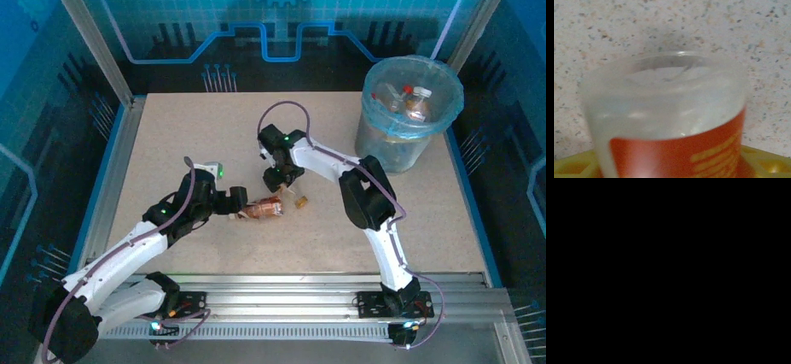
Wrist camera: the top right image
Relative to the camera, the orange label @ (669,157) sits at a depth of 2.1 inches.
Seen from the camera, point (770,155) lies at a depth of 2.9 inches.
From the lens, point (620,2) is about 3.6 inches away.
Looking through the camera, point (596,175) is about 2.4 inches away.
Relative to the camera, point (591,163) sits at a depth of 2.6 inches.
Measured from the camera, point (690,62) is 4.0 inches away.
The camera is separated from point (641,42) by 3.8 inches.
